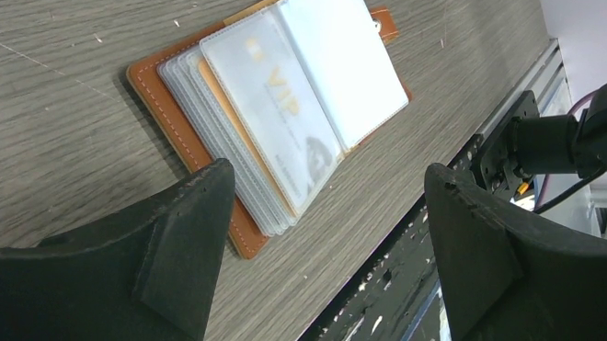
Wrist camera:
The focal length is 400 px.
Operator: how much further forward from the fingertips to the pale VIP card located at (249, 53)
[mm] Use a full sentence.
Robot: The fingertips would draw level with the pale VIP card located at (249, 53) after a forward move of 61 mm.
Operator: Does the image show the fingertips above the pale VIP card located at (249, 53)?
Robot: No.
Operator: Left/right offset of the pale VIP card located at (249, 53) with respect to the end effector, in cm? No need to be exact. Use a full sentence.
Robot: Measured sideways from the fingers, the position of the pale VIP card located at (249, 53) is 4 cm to the left.
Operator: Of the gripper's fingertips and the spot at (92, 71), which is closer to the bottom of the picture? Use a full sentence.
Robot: The gripper's fingertips are closer to the bottom edge than the spot at (92, 71).
